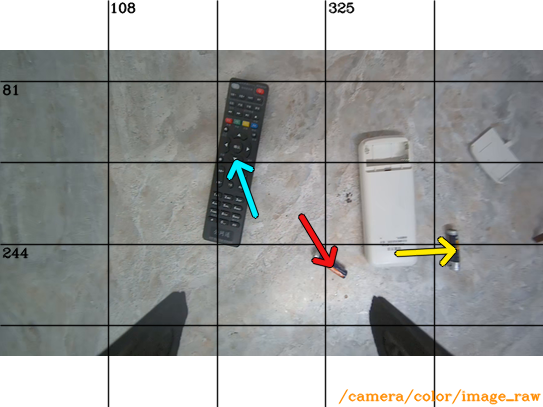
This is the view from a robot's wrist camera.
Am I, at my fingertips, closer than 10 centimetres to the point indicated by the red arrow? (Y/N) N
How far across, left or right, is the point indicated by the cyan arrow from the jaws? Left 4.6 centimetres
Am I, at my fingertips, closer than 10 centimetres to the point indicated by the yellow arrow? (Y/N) N
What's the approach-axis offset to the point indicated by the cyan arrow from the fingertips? 15.6 centimetres
